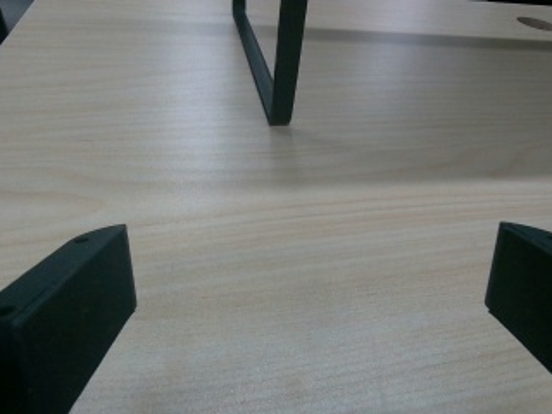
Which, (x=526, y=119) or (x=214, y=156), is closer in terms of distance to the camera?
(x=214, y=156)

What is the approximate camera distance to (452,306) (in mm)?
208

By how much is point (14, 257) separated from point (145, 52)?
0.274 m

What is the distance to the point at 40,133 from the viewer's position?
286mm

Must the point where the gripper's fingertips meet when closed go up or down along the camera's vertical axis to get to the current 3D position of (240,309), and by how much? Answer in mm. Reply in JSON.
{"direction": "down", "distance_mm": 46}

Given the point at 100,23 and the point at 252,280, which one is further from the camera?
the point at 100,23

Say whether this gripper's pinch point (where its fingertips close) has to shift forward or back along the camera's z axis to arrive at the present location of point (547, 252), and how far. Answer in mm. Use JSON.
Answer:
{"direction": "back", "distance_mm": 35}

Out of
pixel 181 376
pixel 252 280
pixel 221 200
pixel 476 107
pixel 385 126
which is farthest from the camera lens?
pixel 476 107

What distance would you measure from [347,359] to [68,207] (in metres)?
0.188

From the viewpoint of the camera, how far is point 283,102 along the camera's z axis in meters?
0.316

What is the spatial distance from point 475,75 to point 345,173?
28.0 centimetres

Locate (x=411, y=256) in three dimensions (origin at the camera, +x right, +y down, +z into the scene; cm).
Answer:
(8.4, 3.1, 23.1)

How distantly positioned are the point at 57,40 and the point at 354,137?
0.333 meters

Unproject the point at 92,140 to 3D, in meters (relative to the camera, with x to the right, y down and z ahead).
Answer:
(-0.140, -0.051, 0.286)

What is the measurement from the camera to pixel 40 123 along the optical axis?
0.295 metres

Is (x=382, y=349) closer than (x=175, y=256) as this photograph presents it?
Yes

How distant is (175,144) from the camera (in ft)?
0.959

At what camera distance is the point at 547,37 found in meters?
0.585

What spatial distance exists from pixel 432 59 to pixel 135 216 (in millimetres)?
414

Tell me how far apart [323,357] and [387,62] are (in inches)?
14.82

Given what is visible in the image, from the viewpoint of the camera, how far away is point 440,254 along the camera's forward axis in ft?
0.769

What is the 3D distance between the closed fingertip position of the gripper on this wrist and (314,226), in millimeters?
130

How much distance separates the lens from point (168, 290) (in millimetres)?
199

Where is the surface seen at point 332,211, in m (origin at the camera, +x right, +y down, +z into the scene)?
(0.038, 0.003, 0.254)

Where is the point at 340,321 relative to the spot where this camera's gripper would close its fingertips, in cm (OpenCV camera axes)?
(2.3, 5.2, 8.1)

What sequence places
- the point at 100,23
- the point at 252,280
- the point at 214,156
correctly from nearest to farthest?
1. the point at 252,280
2. the point at 214,156
3. the point at 100,23

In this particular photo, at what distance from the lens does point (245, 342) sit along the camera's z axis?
0.182 meters
